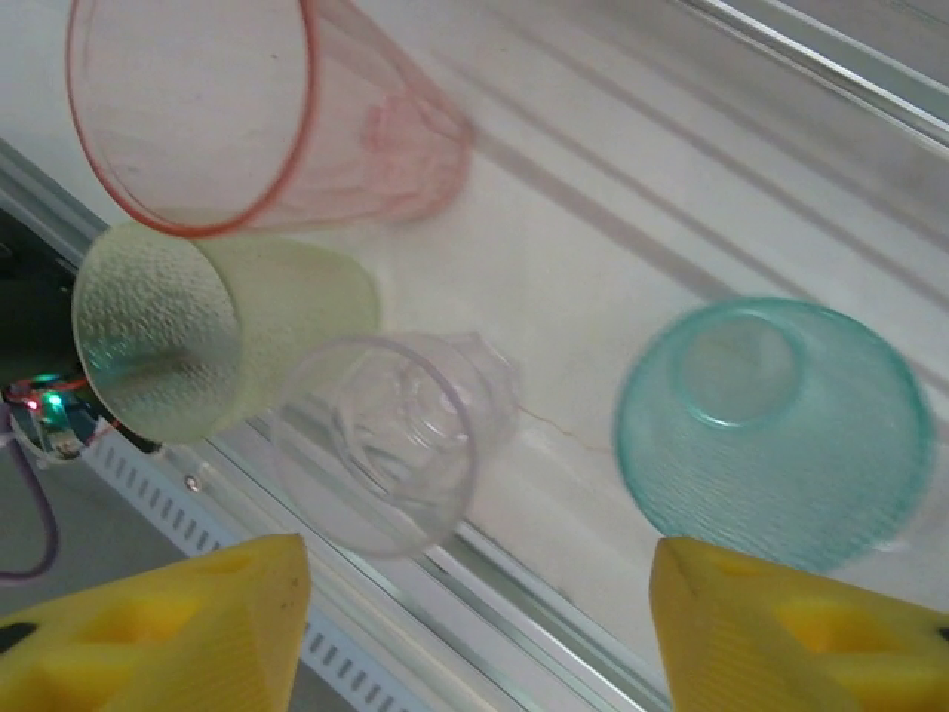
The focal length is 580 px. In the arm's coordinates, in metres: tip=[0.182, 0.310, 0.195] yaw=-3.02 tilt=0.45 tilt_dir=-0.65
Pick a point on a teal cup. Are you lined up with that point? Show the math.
Teal cup: at (771, 430)
Where the gripper would land: (610, 373)
Error right in the image ≈ 0.053 m
Error up in the image ≈ 0.006 m, after correcting for the viewing angle (in raw pixels, the point is below the landing spot)
Image right, in the arm's axes = (cos(yaw), sin(yaw)) = (cos(-3.02), sin(-3.02)) = (-0.993, -0.121)
Image up, in the arm's axes = (-sin(yaw), cos(yaw)) = (0.121, -0.993)
Move = error right × image right + error up × image up = 0.053 × (-0.993, -0.121) + 0.006 × (0.121, -0.993) = (-0.052, -0.012) m
Goal = tip + move = (0.182, 0.310) + (-0.052, -0.012) = (0.130, 0.298) m
Length of the move = √((-0.052)² + (-0.012)²) = 0.053 m
Lined up (within 0.02 m)? 0.053 ≥ 0.02, so no
